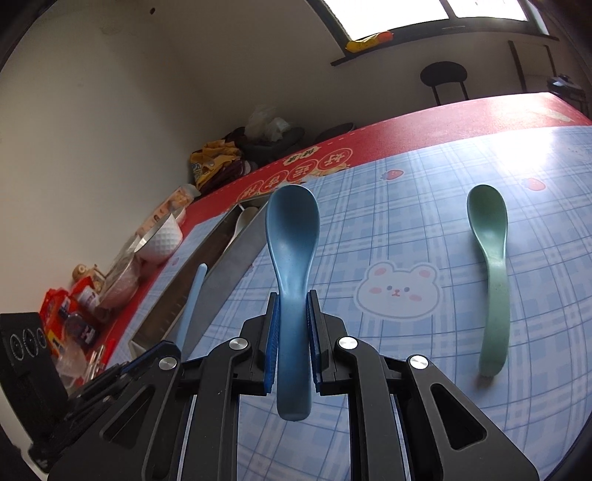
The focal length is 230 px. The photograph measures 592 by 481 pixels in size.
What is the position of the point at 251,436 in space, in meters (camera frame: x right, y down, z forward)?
(-0.029, 0.138, 0.121)

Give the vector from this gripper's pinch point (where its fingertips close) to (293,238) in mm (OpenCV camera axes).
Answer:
(0, -41, 17)

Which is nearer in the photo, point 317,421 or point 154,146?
point 317,421

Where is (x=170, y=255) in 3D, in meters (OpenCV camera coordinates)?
(-0.303, 0.024, 0.515)

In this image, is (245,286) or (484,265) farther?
(245,286)

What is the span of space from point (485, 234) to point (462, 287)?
46 mm

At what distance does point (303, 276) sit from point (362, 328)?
0.203 feet

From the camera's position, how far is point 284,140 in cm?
102.9

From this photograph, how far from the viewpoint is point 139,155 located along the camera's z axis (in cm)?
82.0

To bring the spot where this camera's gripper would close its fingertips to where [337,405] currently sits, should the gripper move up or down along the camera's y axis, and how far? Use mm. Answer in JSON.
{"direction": "down", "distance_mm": 63}

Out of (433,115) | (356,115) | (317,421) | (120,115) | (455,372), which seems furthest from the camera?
(356,115)

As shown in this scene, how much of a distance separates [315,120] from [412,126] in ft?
3.00

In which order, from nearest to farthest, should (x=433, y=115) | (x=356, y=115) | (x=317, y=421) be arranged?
1. (x=317, y=421)
2. (x=433, y=115)
3. (x=356, y=115)

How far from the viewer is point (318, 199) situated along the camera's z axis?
315mm

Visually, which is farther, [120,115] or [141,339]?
[120,115]

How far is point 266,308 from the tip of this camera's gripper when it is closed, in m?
0.09

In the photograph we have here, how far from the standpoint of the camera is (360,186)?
283mm

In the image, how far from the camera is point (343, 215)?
258 mm

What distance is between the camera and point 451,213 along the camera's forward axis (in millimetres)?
169

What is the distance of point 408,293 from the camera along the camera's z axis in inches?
5.77

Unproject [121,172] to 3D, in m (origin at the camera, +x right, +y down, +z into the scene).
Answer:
(-0.730, -0.315, 0.746)

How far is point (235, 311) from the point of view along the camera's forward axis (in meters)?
0.24

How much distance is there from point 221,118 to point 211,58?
1.397 ft

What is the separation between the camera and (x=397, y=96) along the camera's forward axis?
876mm

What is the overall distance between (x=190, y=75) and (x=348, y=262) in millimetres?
1573

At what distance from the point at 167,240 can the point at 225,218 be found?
0.814 ft

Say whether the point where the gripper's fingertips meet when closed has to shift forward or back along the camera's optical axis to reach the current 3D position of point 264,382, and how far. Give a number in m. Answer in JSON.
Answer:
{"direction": "back", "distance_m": 0.066}
